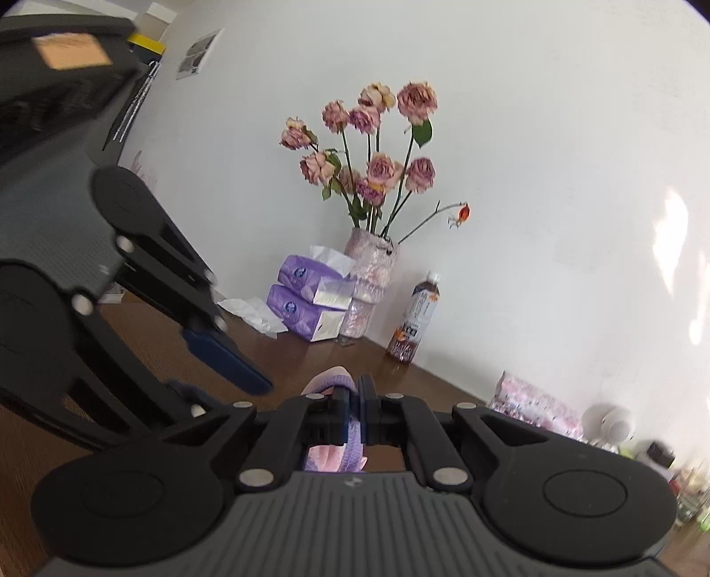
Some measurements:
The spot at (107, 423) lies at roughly 86 mm from the camera.
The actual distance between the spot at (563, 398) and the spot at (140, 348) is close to 800 mm.
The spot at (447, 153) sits 748 mm from the camera.
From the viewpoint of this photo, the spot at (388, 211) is 749 mm away.
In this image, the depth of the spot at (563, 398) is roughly 607 mm.
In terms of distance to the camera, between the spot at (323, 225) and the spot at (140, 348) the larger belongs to the spot at (323, 225).
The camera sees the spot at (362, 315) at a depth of 775 mm.
